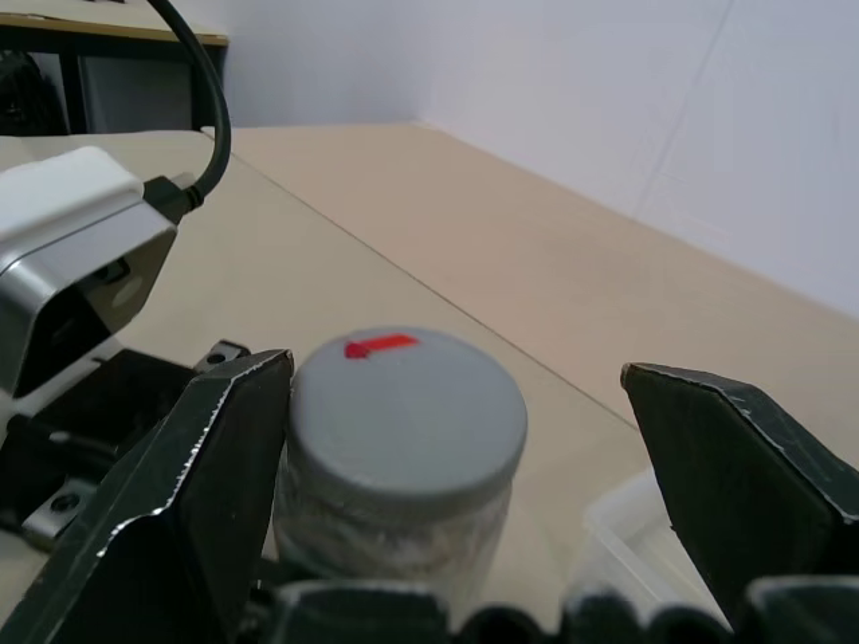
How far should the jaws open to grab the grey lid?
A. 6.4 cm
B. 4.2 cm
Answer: B. 4.2 cm
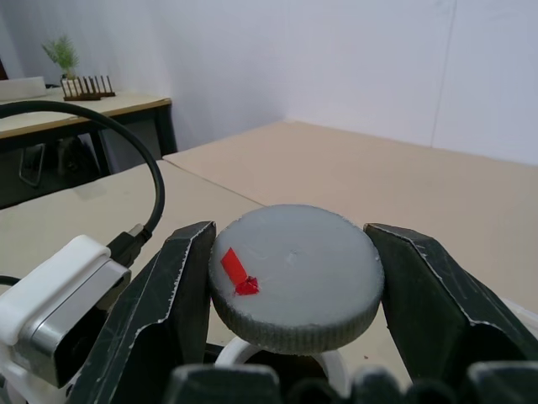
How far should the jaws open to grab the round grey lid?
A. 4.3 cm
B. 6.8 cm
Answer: A. 4.3 cm
